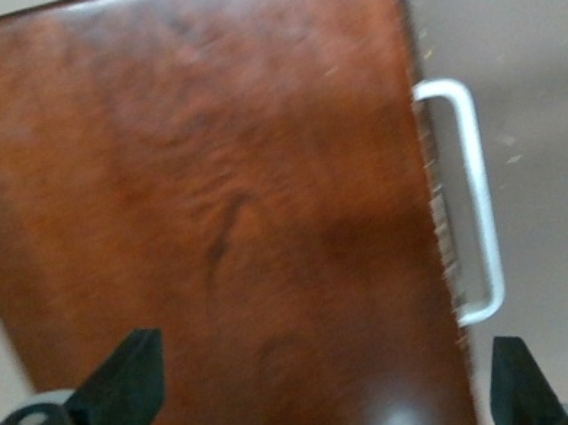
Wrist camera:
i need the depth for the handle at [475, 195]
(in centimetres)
34.9 centimetres

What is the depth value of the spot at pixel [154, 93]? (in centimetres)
28.4 centimetres

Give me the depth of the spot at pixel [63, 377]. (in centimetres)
35.1 centimetres

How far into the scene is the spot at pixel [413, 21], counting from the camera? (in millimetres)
453 millimetres

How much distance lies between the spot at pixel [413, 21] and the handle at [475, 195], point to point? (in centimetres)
18.2 centimetres

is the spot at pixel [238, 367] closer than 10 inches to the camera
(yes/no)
no

